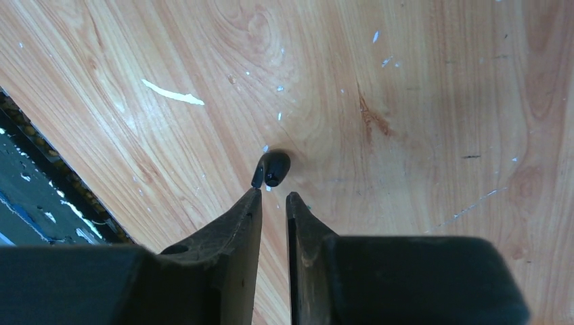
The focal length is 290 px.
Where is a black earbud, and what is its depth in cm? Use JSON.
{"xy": [273, 165], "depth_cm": 14.9}
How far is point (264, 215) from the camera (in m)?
0.18
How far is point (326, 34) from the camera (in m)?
0.12
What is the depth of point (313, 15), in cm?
11.2
